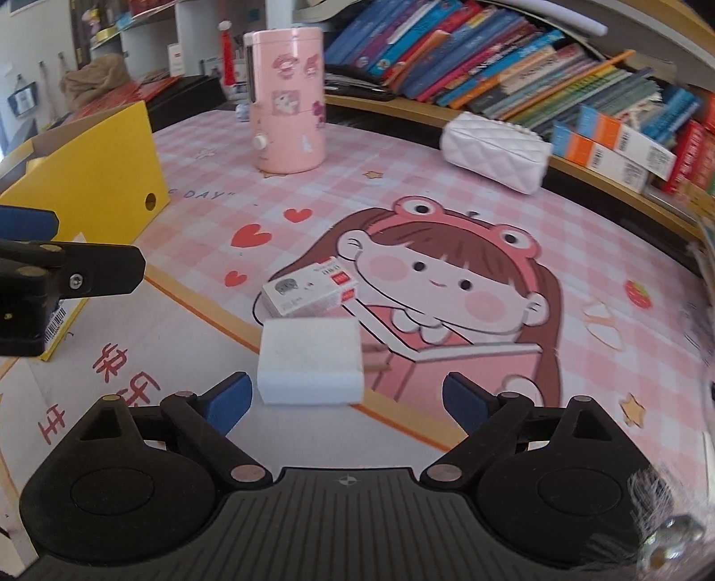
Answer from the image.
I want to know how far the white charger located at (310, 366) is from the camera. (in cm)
15.5 cm or so.

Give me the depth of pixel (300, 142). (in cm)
32.7 cm.

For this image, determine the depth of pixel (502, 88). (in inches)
About 15.1 in from the camera.

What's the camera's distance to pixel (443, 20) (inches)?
Around 13.9 in.

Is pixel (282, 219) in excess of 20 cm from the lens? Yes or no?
Yes

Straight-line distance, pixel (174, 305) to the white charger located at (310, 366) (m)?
Approximately 0.123 m.

